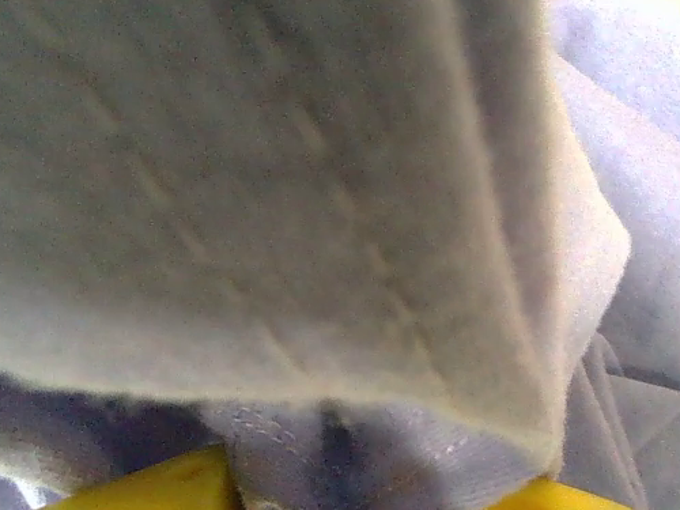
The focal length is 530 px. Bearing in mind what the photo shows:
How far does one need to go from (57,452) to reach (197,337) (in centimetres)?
2.7

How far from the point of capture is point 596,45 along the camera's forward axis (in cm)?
17.3

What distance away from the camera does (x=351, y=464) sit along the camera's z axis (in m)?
0.071

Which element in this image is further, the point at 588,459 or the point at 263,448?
the point at 588,459

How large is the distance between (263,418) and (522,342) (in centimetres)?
3.5

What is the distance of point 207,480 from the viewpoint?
7.4 centimetres

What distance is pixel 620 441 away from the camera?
0.148 meters

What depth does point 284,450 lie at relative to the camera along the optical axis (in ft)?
0.229

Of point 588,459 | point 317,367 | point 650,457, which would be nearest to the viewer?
point 317,367

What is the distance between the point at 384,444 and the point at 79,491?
1.69 inches

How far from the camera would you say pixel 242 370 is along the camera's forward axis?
0.218 feet

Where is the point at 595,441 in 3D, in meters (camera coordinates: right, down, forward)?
(0.063, 0.046, 0.132)

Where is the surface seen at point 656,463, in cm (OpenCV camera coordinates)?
(9.0, 5.9, 15.4)

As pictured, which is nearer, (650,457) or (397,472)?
(397,472)

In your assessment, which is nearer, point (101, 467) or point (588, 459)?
point (101, 467)

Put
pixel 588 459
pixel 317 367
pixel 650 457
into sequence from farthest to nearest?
1. pixel 650 457
2. pixel 588 459
3. pixel 317 367

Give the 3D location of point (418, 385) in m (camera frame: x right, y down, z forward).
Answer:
(0.010, 0.016, 0.067)

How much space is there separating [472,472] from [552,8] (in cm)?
15.6

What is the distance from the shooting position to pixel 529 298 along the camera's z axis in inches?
2.61

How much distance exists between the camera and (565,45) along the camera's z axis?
0.174 meters

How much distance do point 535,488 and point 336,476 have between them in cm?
2.7

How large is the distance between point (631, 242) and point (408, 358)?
0.128m

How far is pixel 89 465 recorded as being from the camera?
7.2 cm
